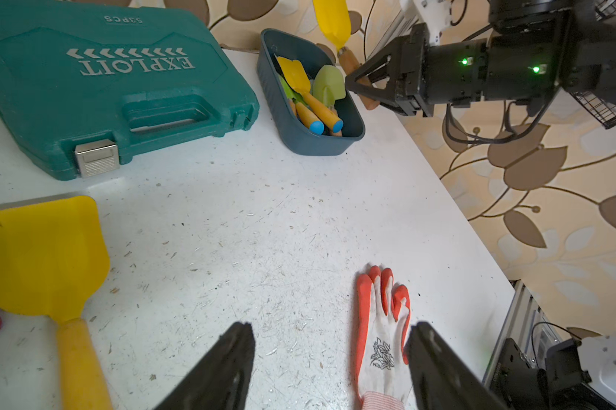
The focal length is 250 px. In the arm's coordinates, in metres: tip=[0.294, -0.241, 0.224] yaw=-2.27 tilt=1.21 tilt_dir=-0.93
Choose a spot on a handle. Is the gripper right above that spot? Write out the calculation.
Handle: pixel (83, 385)
Going straight down, the gripper lands at: (215, 377)
Error right in the image ≈ -0.096 m
Error up in the image ≈ -0.009 m
Image right, in the arm's axes = (cos(yaw), sin(yaw)) = (cos(-2.27), sin(-2.27)) = (-0.644, -0.765)
Image up, in the arm's axes = (-sin(yaw), cos(yaw)) = (0.765, -0.644)
Move = error right * image right + error up * image up = -0.096 * (-0.644, -0.765) + (-0.009) * (0.765, -0.644) = (0.055, 0.079) m
Goal = tip + move = (0.294, -0.241) + (0.055, 0.079) = (0.349, -0.162) m
Distance to move = sqrt(0.055^2 + 0.079^2) = 0.096 m
Lined up (within 0.02 m)? 0.096 >= 0.02, so no
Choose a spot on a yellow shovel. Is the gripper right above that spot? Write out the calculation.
Yellow shovel: pixel (41, 250)
Going straight down, the gripper lands at: (215, 377)
Error right in the image ≈ -0.166 m
Error up in the image ≈ 0.076 m
Image right, in the arm's axes = (cos(yaw), sin(yaw)) = (cos(-2.27), sin(-2.27)) = (-0.644, -0.765)
Image up, in the arm's axes = (-sin(yaw), cos(yaw)) = (0.765, -0.644)
Move = error right * image right + error up * image up = -0.166 * (-0.644, -0.765) + 0.076 * (0.765, -0.644) = (0.165, 0.078) m
Goal = tip + move = (0.294, -0.241) + (0.165, 0.078) = (0.459, -0.163) m
Distance to move = sqrt(0.165^2 + 0.078^2) = 0.183 m
Lined up (within 0.02 m)? 0.183 >= 0.02, so no
